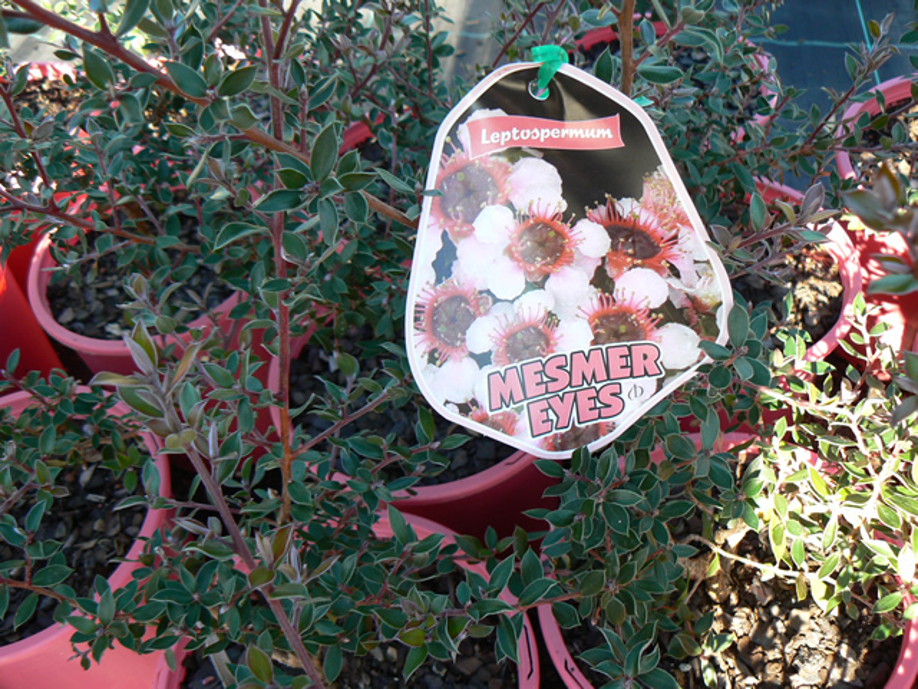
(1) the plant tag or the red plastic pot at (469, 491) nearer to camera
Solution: The plant tag
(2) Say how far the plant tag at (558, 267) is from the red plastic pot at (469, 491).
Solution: About 154 millimetres
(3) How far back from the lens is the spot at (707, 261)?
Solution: About 284 millimetres
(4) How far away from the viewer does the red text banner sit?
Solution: About 280 millimetres
